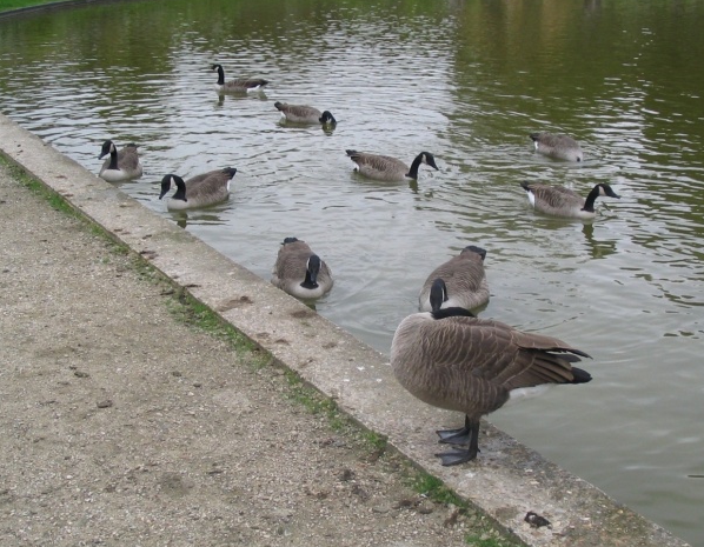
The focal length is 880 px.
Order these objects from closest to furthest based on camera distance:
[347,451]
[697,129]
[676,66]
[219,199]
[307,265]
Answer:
[347,451] → [307,265] → [219,199] → [697,129] → [676,66]

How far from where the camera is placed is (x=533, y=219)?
10.8 meters

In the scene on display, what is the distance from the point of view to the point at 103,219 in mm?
8862

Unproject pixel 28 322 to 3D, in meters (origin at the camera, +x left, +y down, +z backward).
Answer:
(2.44, 0.37, -6.66)

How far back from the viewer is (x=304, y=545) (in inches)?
168

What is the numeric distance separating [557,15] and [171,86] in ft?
69.2

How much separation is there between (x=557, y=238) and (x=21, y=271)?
593 centimetres

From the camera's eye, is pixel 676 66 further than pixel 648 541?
Yes

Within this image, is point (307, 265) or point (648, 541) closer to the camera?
point (648, 541)

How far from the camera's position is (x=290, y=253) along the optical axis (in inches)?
346

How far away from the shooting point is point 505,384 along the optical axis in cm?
479

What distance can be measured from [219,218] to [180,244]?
2.90m

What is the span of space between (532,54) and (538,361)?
20373mm

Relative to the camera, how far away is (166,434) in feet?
17.1

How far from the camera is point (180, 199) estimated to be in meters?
11.2

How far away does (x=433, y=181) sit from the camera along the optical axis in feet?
40.7

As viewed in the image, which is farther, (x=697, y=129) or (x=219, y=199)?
(x=697, y=129)

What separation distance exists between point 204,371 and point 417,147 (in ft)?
29.6

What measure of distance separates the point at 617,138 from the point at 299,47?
13080mm

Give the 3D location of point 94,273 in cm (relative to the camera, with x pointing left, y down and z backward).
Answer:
(224, 0, -767)

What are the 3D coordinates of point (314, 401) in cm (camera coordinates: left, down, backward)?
(23, 80, -551)

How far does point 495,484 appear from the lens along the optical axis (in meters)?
4.67

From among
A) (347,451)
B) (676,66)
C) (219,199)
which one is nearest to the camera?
(347,451)
